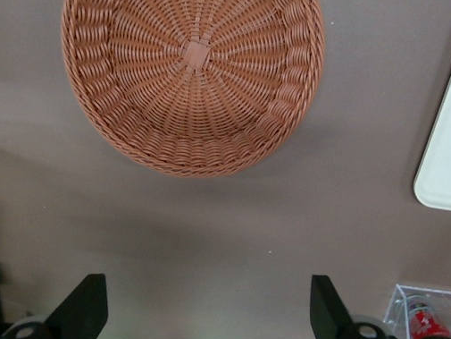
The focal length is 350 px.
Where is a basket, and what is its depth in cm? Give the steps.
Pixel: (194, 46)
Endpoints: (65, 63), (322, 63)
Apparent span = 322 − 65 = 257 px
Real span ≈ 28.8 cm
Depth = focal length × real span ÷ apparent span = 350 × 28.8 ÷ 257 = 39.2 cm
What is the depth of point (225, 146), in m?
0.443
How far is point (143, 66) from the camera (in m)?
0.428
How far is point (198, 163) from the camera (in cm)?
43.0
